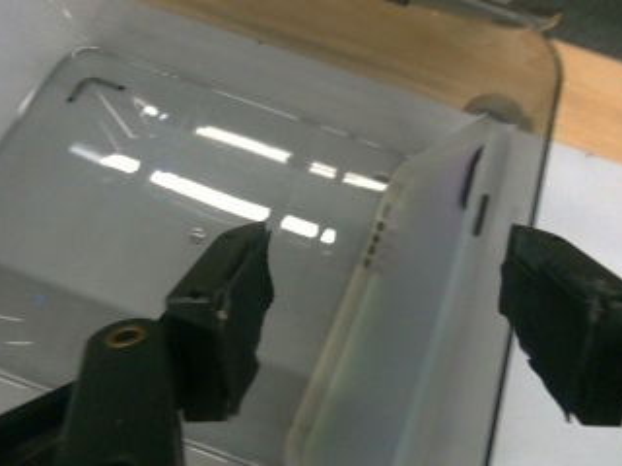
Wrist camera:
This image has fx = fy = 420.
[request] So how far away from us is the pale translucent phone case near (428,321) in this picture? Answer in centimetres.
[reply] 19.6
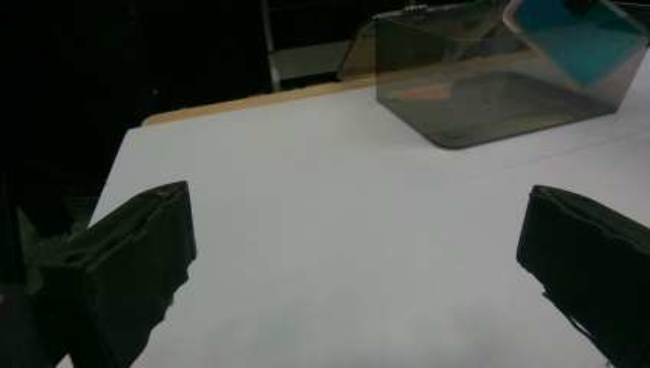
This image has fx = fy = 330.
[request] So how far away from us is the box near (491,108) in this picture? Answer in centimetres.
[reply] 29.9
